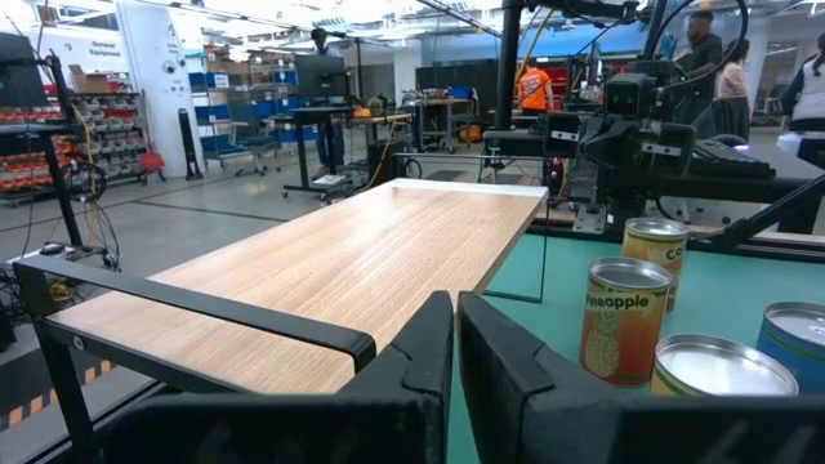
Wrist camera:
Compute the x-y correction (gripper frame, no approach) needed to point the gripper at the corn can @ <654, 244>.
Right: 10.0 in, down: 4.4 in.
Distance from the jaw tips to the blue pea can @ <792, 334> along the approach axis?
5.3 in.
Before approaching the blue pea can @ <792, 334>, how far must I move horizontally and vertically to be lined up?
Right: 9.2 in, down: 3.8 in.
